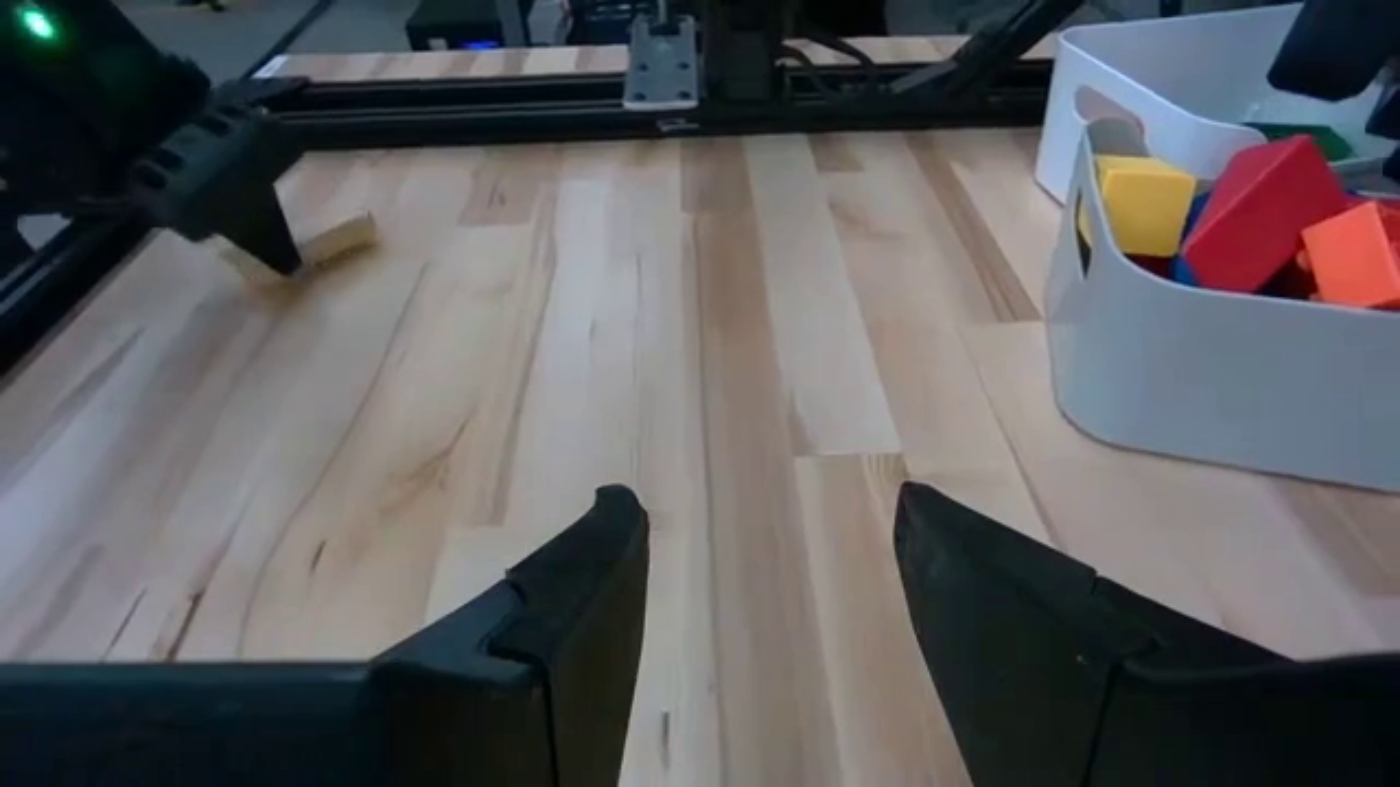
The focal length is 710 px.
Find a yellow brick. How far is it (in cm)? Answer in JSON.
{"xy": [1145, 186], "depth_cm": 27.4}
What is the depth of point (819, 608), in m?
0.235
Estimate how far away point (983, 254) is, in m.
0.383
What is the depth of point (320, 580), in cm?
24.6
